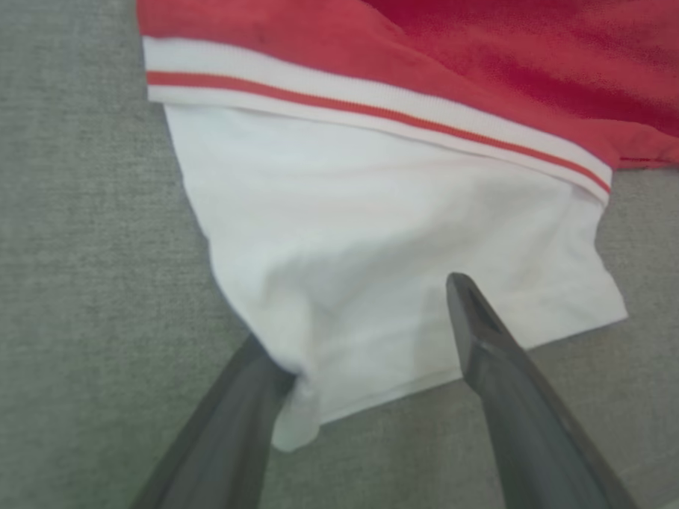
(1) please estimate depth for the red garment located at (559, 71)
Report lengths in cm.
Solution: around 14.2 centimetres
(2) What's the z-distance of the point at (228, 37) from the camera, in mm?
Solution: around 105 millimetres
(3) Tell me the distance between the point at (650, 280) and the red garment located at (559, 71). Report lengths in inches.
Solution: around 3.7 inches
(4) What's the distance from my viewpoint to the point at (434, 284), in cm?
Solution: around 11.0 centimetres
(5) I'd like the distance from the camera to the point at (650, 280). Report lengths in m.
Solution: around 0.132 metres
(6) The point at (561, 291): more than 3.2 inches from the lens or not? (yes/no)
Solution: yes
